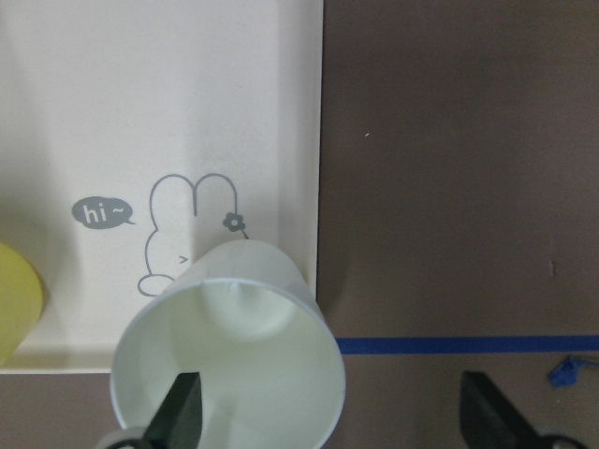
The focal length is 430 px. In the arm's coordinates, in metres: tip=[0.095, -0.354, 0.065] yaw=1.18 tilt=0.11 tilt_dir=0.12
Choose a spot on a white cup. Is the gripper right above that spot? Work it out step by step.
White cup: at (240, 320)
Spot straight below the gripper: (335, 381)
Gap right in the picture: about -0.041 m
Gap up in the picture: about -0.005 m (measured parallel to the ground, though from here the point appears above the landing spot)
Picture right, in the arm's axes = (cos(yaw), sin(yaw)) = (cos(1.18), sin(1.18)) = (0.381, 0.925)
Picture up, in the arm's axes = (-sin(yaw), cos(yaw)) = (-0.925, 0.381)
Move = gap right * picture right + gap up * picture up = -0.041 * (0.381, 0.925) + (-0.005) * (-0.925, 0.381) = (-0.011, -0.040) m
Goal = tip + move = (0.095, -0.354) + (-0.011, -0.040) = (0.084, -0.394) m
Length of the move = sqrt((-0.011)^2 + (-0.040)^2) = 0.041 m
Lined up (within 0.02 m)? 0.041 >= 0.02, so no
